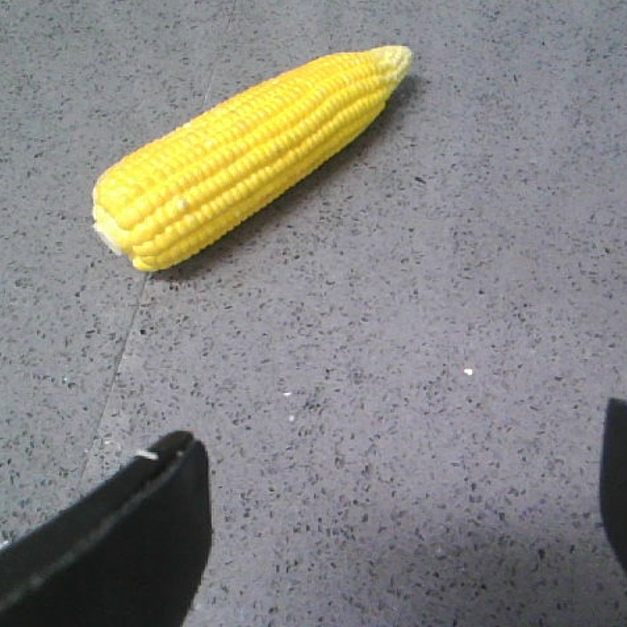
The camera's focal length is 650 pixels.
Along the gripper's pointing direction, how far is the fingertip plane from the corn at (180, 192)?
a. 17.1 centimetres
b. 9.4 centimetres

a.

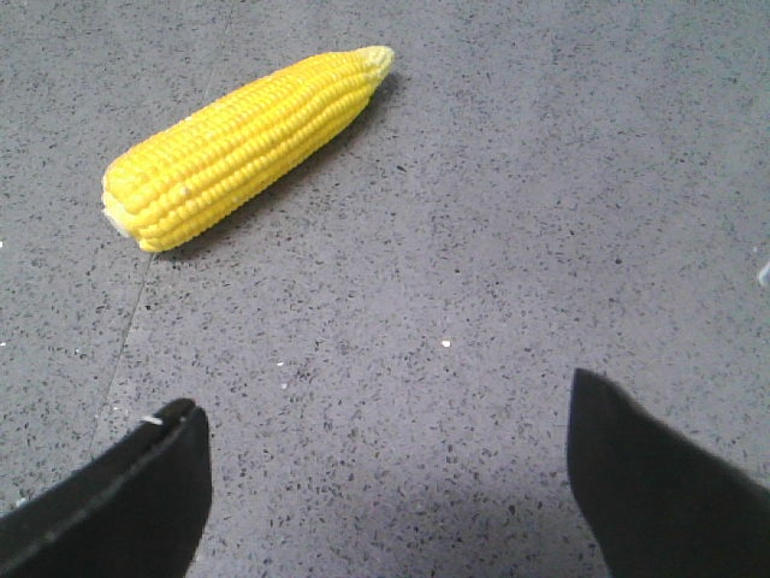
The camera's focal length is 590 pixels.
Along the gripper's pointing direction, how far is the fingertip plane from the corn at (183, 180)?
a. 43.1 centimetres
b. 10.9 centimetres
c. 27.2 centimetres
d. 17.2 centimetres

d.

